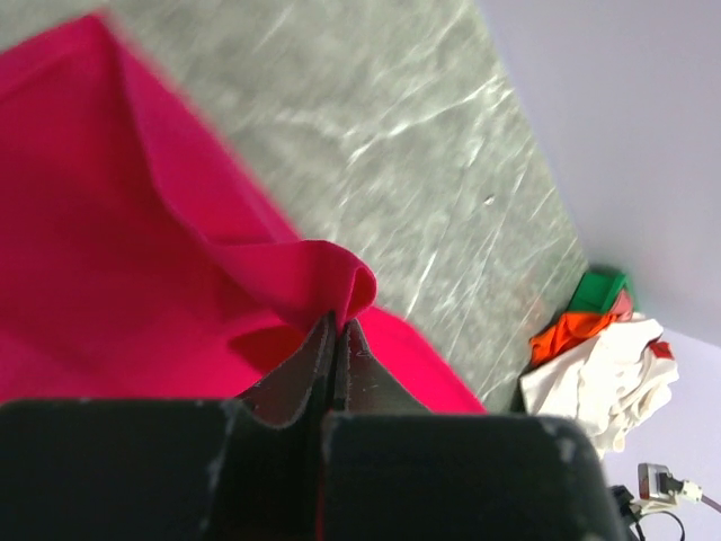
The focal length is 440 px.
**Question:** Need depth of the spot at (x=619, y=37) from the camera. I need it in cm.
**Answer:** 31.0

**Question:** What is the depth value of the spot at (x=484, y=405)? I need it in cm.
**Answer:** 61.3

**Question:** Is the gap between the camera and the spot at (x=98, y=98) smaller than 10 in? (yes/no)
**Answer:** yes

